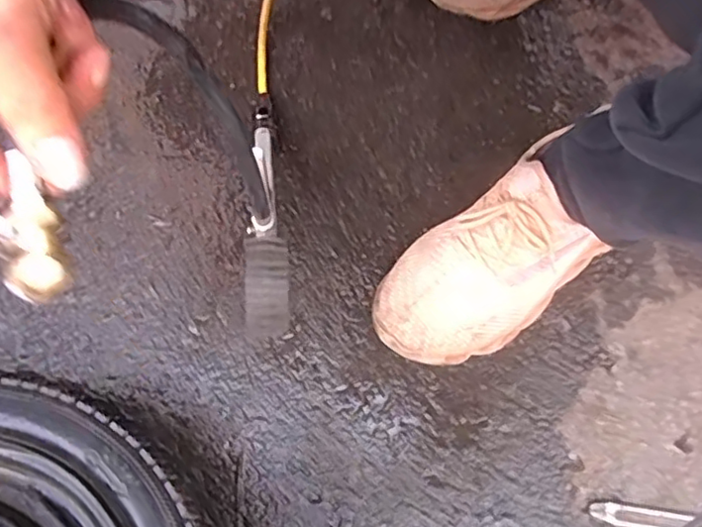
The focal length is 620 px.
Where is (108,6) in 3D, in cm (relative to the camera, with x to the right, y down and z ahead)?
(-11.4, -12.1, 28.4)

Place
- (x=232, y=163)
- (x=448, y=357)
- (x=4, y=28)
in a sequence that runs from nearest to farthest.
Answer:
(x=4, y=28)
(x=448, y=357)
(x=232, y=163)

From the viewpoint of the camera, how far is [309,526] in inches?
20.63

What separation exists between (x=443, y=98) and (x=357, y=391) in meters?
0.311

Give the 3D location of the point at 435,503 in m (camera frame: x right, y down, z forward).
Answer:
(0.072, 0.207, 0.538)

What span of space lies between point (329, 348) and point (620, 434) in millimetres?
269

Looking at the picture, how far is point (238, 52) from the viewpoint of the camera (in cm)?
63.2

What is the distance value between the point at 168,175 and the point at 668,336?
49.5 centimetres

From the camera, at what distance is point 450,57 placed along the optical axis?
65.5cm

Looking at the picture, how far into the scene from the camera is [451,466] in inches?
21.54

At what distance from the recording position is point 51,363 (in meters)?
0.531

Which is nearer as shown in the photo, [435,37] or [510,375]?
[510,375]

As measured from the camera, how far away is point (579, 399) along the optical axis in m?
0.575

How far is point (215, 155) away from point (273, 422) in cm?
26.2

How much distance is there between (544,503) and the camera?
54.9 cm

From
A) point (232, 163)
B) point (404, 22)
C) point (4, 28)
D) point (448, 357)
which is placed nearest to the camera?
point (4, 28)

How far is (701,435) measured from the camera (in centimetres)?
57.4

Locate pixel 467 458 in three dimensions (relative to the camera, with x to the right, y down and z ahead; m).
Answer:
(0.102, 0.170, 0.550)

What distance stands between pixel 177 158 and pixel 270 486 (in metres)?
0.320

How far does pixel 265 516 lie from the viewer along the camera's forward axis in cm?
52.4

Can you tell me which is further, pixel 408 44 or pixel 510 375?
pixel 408 44

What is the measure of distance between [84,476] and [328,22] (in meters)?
0.497

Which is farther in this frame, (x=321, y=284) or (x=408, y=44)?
(x=408, y=44)
